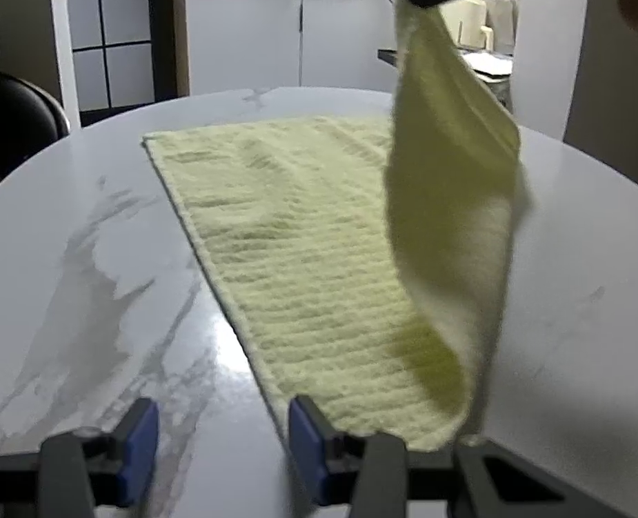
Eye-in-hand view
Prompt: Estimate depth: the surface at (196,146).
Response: 37.4 cm

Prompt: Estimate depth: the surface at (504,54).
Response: 215.5 cm

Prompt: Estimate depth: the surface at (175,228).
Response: 27.0 cm

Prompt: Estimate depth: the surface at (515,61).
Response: 129.9 cm

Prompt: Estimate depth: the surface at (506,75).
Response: 134.7 cm

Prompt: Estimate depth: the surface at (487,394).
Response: 18.9 cm

